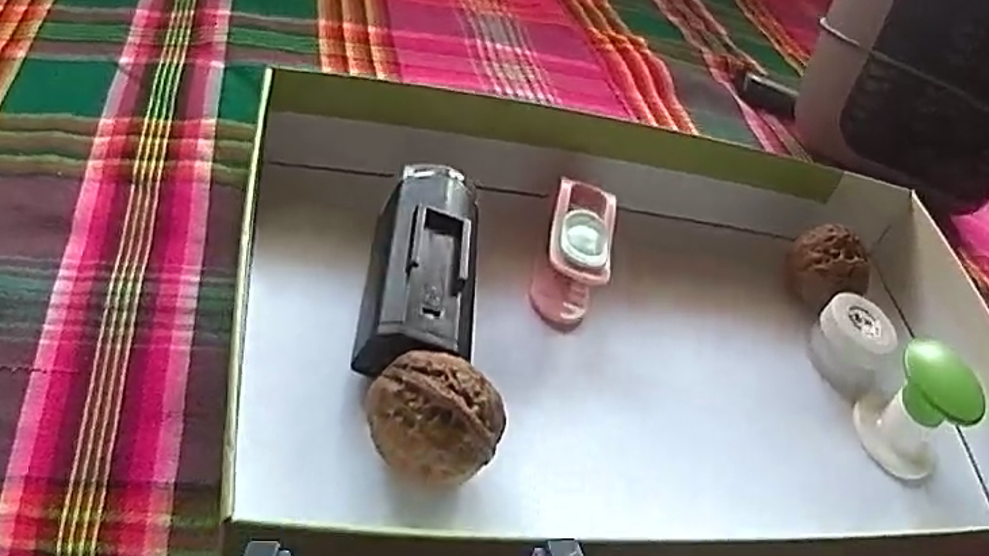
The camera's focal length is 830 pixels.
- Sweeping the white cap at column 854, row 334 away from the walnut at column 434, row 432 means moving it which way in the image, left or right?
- right
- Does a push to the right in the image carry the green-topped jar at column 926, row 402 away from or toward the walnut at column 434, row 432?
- away from
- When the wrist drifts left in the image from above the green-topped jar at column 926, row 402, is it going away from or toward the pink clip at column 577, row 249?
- toward
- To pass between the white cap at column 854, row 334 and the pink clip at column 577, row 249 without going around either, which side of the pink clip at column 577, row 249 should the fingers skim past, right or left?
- right
